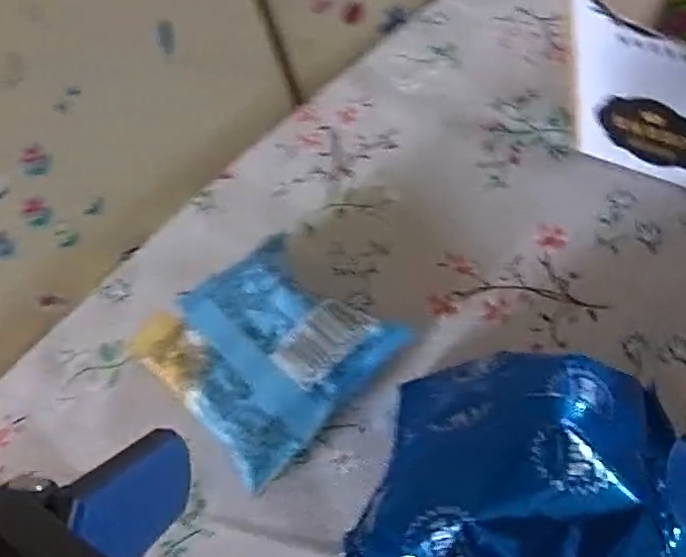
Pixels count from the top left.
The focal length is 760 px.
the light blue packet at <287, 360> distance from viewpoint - 236 mm
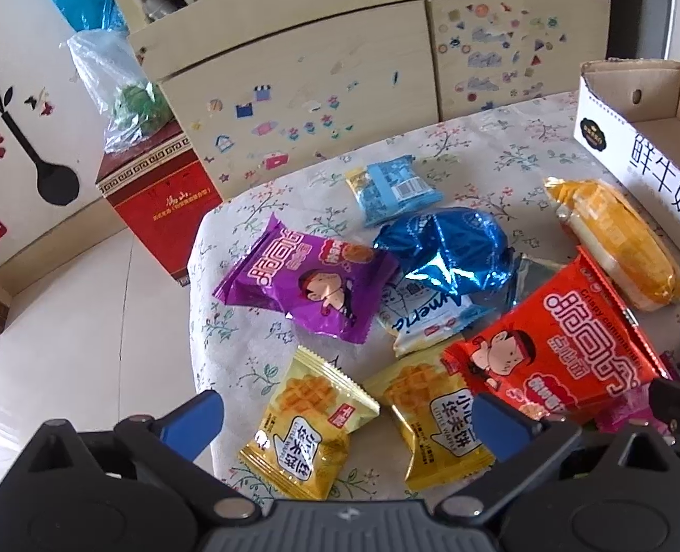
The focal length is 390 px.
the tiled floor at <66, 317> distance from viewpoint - 807 mm
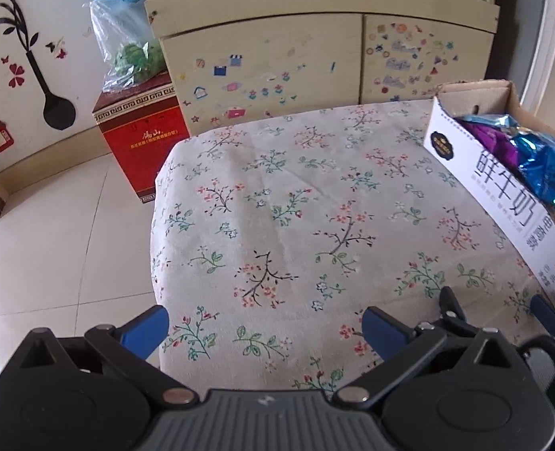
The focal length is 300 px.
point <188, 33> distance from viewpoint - 308 mm
